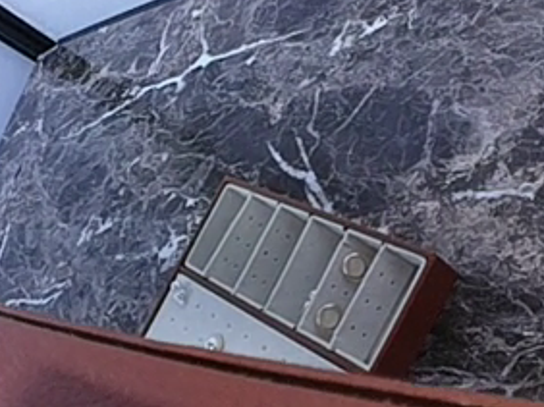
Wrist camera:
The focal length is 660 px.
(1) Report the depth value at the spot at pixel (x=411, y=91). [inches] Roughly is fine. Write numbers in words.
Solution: fourteen inches
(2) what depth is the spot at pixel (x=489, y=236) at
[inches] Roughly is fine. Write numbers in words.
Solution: eleven inches
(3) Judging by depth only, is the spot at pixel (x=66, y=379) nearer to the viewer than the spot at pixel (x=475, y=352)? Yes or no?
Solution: yes
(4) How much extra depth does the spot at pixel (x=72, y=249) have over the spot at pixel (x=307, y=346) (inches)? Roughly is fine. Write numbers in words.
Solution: eight inches
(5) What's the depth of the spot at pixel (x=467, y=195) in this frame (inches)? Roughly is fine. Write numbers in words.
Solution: twelve inches
